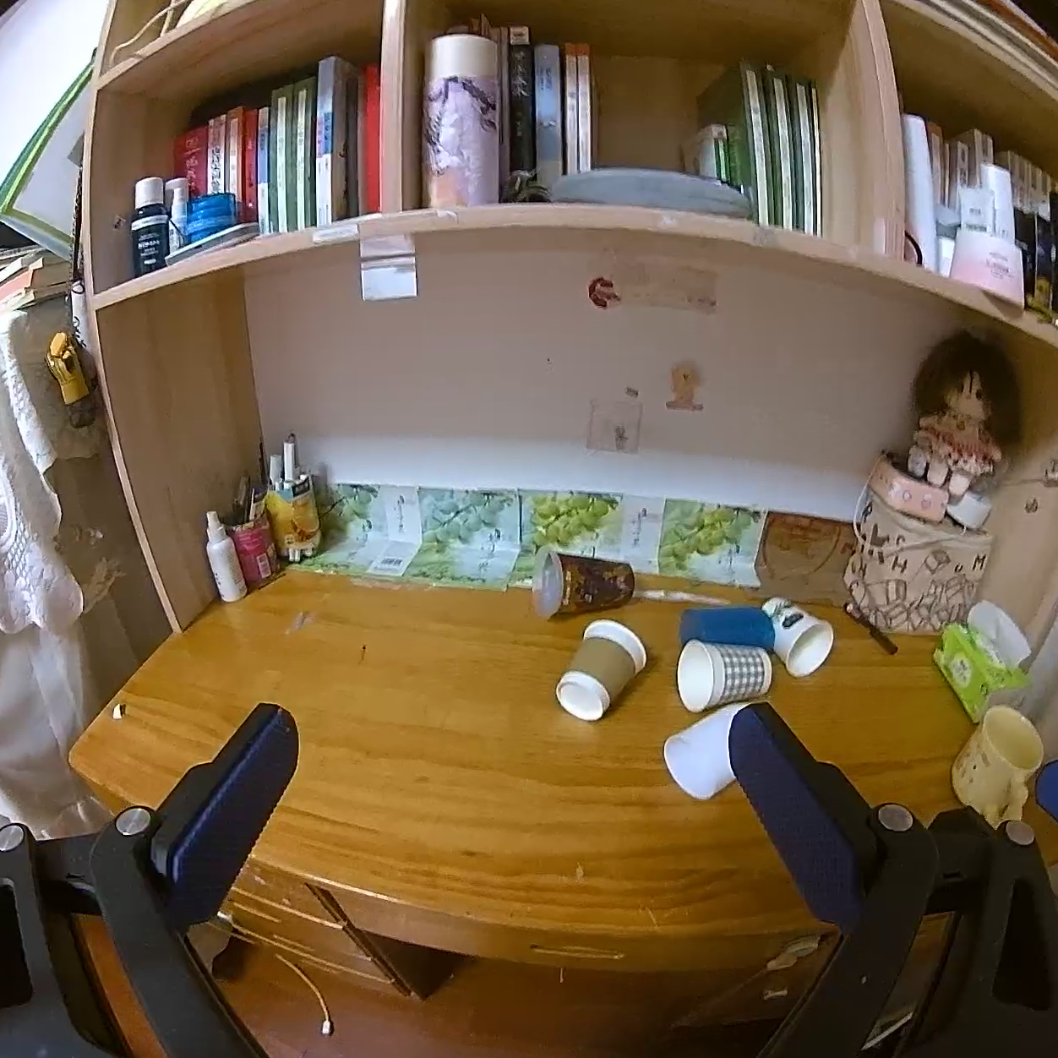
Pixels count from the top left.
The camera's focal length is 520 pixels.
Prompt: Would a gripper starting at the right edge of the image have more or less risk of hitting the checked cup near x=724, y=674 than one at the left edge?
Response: more

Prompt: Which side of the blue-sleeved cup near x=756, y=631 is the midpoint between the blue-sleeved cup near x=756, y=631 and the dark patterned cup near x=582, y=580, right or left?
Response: left

